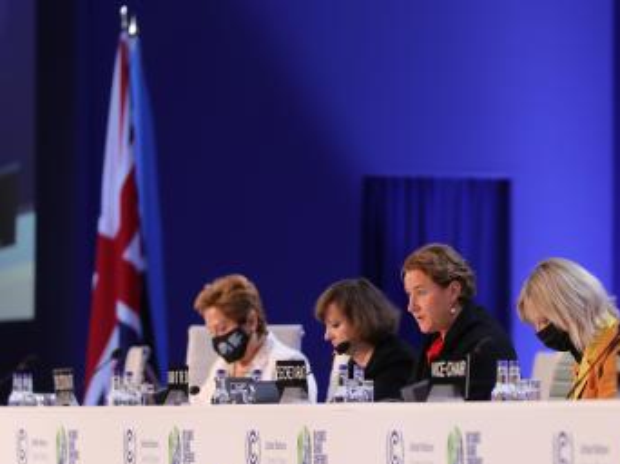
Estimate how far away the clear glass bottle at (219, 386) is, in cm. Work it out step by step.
Endpoints: (220, 369), (220, 404)
Physical size ~ 9.2 cm
Size in pixels = 404 - 369 = 35 px
Focal length ~ 3860 px
Distance from the camera = focal length * physical size / size in pixels = 3860 * 9.2 / 35 = 1014.6 cm
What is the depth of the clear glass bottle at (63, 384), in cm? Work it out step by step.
Endpoints: (62, 367), (67, 406)
Physical size ~ 11.2 cm
Size in pixels = sqrt((67 - 62)**2 + (406 - 367)**2) = 39 px
Distance from the camera = focal length * physical size / size in pixels = 3860 * 11.2 / 39 = 1108.5 cm
